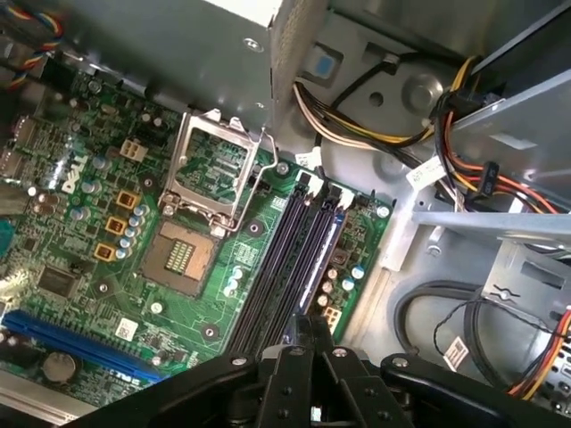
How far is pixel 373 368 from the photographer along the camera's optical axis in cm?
10.7

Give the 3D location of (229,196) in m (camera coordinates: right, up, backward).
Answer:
(-0.037, 0.014, -0.231)

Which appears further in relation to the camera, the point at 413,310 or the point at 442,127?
the point at 413,310

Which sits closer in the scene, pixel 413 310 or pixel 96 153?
pixel 96 153

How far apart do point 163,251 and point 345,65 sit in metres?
0.18

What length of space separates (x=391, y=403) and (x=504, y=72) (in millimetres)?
160

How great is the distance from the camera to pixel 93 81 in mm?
225

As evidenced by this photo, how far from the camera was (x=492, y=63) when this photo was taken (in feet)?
0.59

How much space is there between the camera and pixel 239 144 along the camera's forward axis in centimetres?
20.9

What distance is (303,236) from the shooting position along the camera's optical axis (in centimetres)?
22.8

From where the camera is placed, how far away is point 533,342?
0.25 metres

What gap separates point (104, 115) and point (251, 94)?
0.13m

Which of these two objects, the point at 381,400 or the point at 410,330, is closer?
the point at 381,400

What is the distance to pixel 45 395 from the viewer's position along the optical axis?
0.22 metres

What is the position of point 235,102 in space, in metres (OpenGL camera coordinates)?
(-0.025, 0.057, -0.175)

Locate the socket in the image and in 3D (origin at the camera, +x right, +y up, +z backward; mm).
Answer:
(215,170), at (-46, 31, -231)

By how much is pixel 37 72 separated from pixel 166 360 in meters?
0.19

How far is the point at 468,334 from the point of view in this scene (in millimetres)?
224
